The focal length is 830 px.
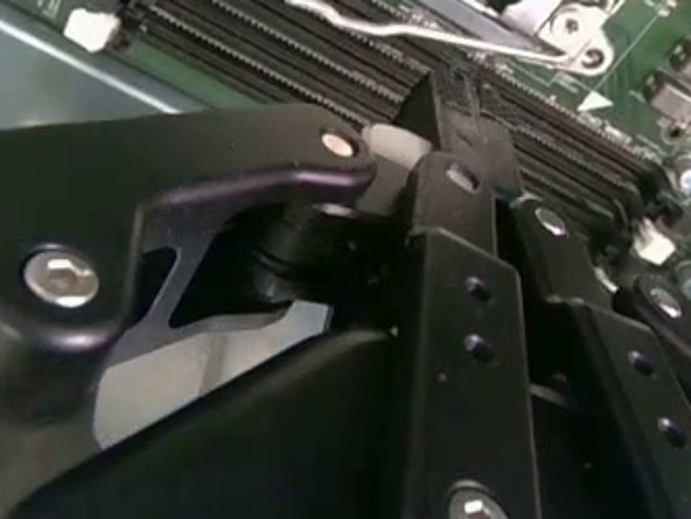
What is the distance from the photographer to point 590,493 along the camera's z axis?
0.082 meters

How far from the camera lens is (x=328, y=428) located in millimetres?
76

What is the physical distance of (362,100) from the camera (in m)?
0.204

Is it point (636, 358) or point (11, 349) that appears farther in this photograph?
point (636, 358)

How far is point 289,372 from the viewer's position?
0.080 m

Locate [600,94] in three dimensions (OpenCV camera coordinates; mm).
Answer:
(64, -41, 201)

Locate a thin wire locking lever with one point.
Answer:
(418, 34)

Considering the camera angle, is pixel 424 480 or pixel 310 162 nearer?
pixel 424 480

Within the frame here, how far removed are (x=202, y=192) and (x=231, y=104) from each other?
12.3 cm

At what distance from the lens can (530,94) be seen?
20.1cm

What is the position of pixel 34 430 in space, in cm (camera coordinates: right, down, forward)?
(-2.6, 1.4, 7.1)

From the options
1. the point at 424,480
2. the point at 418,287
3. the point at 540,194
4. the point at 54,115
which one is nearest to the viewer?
the point at 424,480

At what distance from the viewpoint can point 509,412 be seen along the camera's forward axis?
0.252 feet

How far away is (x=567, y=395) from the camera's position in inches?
3.70

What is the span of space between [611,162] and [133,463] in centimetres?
17.2

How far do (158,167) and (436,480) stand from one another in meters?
0.045

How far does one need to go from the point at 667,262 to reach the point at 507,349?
16.5 centimetres

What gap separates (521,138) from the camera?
0.205m
